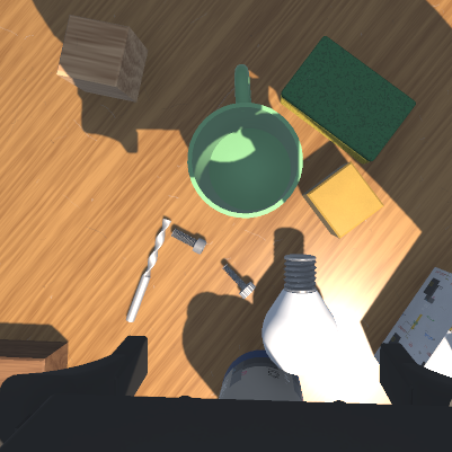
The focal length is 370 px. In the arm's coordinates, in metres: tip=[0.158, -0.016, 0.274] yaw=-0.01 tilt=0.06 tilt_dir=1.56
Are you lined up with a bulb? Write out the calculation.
Bulb: pixel (300, 321)
Where the gripper would land: (264, 267)
Error right in the image ≈ 0.026 m
Error up in the image ≈ -0.029 m
Image right, in the arm's axes = (cos(yaw), sin(yaw)) = (cos(-0.01), sin(-0.01)) = (1.000, -0.010)
Image up, in the arm's axes = (-sin(yaw), cos(yaw)) = (0.010, 1.000)
Move = error right × image right + error up × image up = 0.026 × (1.000, -0.010) + (-0.029) × (0.010, 1.000) = (0.026, -0.029) m
Target = tip + move = (0.158, -0.016) + (0.026, -0.029) = (0.184, -0.045) m
Length of the move = √(0.026² + (-0.029)²) = 0.039 m
Lined up (within 0.02 m)? 0.039 ≥ 0.02, so no
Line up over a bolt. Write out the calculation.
Bolt: pixel (242, 285)
Where the gripper would land: (264, 267)
Error right in the image ≈ -0.018 m
Error up in the image ≈ -0.014 m
Image right, in the arm's axes = (cos(yaw), sin(yaw)) = (cos(-0.01), sin(-0.01)) = (1.000, -0.010)
Image up, in the arm's axes = (-sin(yaw), cos(yaw)) = (0.010, 1.000)
Move = error right × image right + error up × image up = -0.018 × (1.000, -0.010) + (-0.014) × (0.010, 1.000) = (-0.018, -0.014) m
Target = tip + move = (0.158, -0.016) + (-0.018, -0.014) = (0.140, -0.030) m
Length of the move = √((-0.018)² + (-0.014)²) = 0.023 m
Lined up before moving (within 0.02 m)? 0.023 ≥ 0.02, so no
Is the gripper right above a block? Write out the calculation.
Block: pixel (343, 200)
Where the gripper would land: (264, 267)
Error right in the image ≈ 0.057 m
Error up in the image ≈ 0.060 m
Image right, in the arm's axes = (cos(yaw), sin(yaw)) = (cos(-0.01), sin(-0.01)) = (1.000, -0.010)
Image up, in the arm's axes = (-sin(yaw), cos(yaw)) = (0.010, 1.000)
Move = error right × image right + error up × image up = 0.057 × (1.000, -0.010) + 0.060 × (0.010, 1.000) = (0.058, 0.059) m
Target = tip + move = (0.158, -0.016) + (0.058, 0.059) = (0.216, 0.043) m
Length of the move = √(0.058² + 0.059²) = 0.083 m
Lined up (within 0.02 m)? 0.083 ≥ 0.02, so no
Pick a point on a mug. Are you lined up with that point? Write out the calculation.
Mug: pixel (245, 156)
Where the gripper would land: (264, 267)
Error right in the image ≈ -0.019 m
Error up in the image ≈ 0.096 m
Image right, in the arm's axes = (cos(yaw), sin(yaw)) = (cos(-0.01), sin(-0.01)) = (1.000, -0.010)
Image up, in the arm's axes = (-sin(yaw), cos(yaw)) = (0.010, 1.000)
Move = error right × image right + error up × image up = -0.019 × (1.000, -0.010) + 0.096 × (0.010, 1.000) = (-0.018, 0.096) m
Target = tip + move = (0.158, -0.016) + (-0.018, 0.096) = (0.140, 0.080) m
Length of the move = √((-0.018)² + 0.096²) = 0.098 m
Lined up (within 0.02 m)? 0.098 ≥ 0.02, so no
